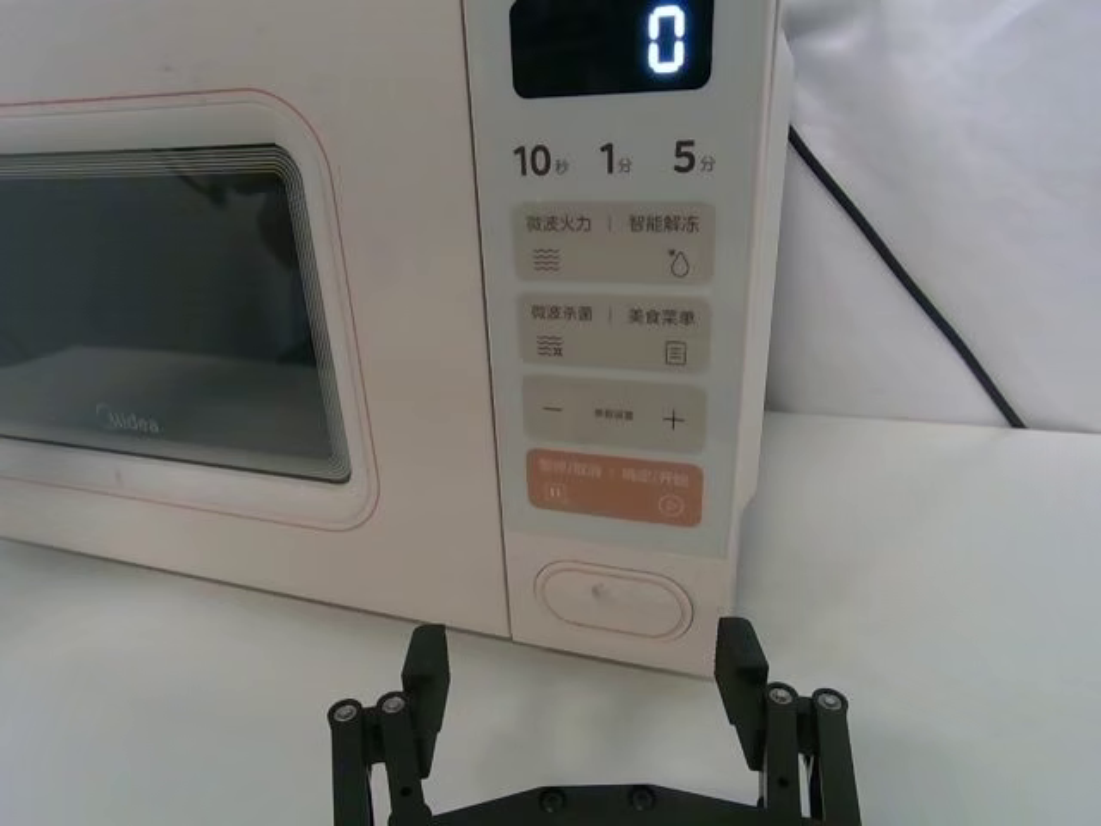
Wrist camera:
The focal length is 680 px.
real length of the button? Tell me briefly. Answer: 58 millimetres or so.
